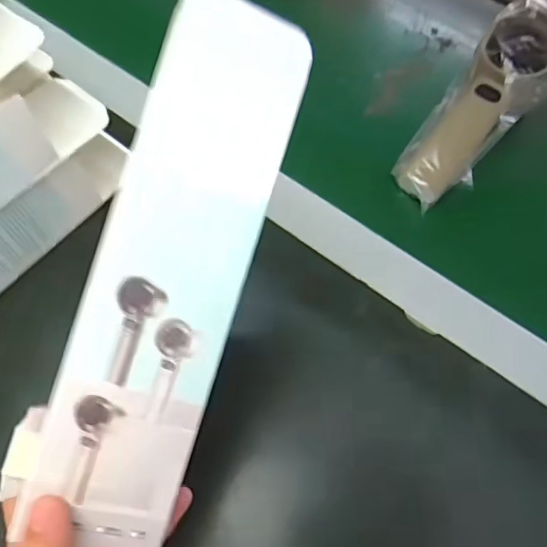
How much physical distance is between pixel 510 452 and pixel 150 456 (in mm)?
210

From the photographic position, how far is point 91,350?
209 millimetres

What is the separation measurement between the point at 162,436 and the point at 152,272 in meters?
0.07

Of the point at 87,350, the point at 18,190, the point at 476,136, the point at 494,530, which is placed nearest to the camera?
the point at 87,350

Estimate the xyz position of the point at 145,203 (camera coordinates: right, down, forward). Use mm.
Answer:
(-51, -28, 212)

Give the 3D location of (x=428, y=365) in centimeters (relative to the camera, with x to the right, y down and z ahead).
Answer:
(9.9, 5.9, 33.1)

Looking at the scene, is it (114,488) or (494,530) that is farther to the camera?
(494,530)

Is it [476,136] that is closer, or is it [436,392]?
[436,392]

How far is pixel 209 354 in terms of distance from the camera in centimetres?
22.2

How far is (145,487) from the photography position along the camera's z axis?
0.709 feet

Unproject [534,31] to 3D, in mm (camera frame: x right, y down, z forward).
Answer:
(198, -184, 402)

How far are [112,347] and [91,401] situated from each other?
0.02 m

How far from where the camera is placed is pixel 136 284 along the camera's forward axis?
212 mm

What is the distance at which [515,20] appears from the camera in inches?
16.24

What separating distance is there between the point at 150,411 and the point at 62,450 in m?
0.04

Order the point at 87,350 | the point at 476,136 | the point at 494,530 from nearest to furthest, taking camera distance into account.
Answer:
the point at 87,350
the point at 494,530
the point at 476,136

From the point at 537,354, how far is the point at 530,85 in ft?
0.66

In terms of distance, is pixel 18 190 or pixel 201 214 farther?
pixel 18 190

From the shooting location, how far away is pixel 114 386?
0.21 m

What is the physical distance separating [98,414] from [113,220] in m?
0.08

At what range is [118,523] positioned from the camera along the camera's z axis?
212 millimetres

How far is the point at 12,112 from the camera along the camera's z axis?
11.77 inches

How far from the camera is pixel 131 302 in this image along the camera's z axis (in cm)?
21.2
